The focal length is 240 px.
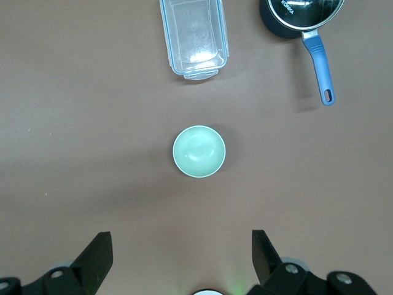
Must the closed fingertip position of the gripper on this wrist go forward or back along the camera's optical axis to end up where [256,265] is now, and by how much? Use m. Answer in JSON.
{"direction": "back", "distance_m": 0.026}

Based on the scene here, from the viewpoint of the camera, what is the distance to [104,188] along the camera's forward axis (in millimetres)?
672

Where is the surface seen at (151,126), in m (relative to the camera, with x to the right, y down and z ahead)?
(-0.126, -0.060, 0.641)

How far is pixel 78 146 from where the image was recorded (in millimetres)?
655

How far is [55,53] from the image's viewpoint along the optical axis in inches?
24.20

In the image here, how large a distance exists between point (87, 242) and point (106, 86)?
0.454 m

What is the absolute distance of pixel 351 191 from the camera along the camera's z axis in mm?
657

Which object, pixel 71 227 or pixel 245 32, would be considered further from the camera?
pixel 71 227

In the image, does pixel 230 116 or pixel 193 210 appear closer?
pixel 230 116

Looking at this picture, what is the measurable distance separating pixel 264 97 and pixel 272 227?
0.369m

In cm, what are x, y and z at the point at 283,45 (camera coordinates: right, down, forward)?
(21.9, -26.1, 60.0)

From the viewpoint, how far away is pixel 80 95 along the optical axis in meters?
0.632

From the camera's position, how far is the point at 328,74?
20.38 inches

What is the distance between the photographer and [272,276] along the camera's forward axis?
10.1cm

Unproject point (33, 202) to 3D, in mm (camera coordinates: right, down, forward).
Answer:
(-479, 157, 685)

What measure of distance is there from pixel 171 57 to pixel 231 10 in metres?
0.201

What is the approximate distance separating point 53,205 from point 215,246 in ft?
1.591

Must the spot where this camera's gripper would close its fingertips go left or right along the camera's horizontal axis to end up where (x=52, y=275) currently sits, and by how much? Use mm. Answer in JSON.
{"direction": "left", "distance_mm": 53}

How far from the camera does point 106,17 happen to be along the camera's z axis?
1.961 feet

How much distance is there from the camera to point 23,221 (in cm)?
69.5

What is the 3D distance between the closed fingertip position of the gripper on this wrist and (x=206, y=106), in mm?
499

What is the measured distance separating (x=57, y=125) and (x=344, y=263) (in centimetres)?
90.9

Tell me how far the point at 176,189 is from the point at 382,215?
0.589 metres

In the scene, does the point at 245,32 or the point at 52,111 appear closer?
the point at 245,32

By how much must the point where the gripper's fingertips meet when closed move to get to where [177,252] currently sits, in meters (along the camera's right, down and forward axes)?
(-0.050, 0.245, 0.531)
